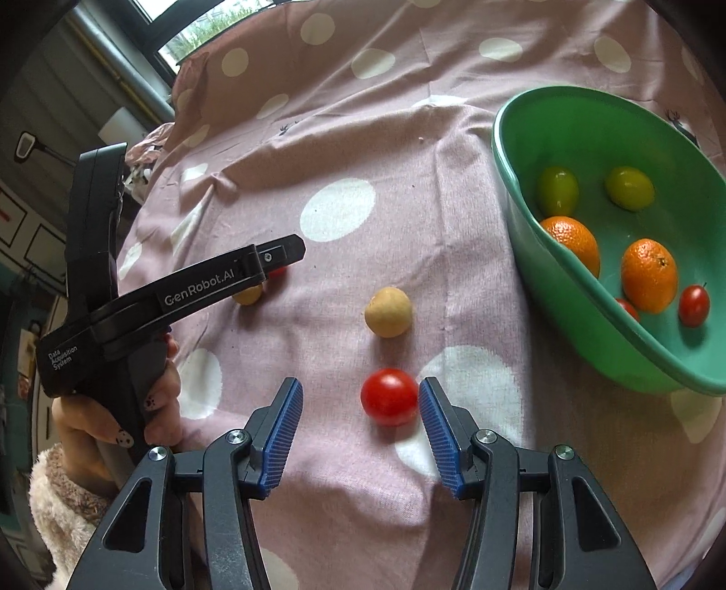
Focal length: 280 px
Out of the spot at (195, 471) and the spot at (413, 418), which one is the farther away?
the spot at (413, 418)
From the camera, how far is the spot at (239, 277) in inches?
~4.8 inches
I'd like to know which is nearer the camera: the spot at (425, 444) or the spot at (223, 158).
the spot at (425, 444)
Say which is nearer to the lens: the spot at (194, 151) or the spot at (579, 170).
the spot at (579, 170)
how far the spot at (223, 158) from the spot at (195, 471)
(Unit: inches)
~17.6 inches
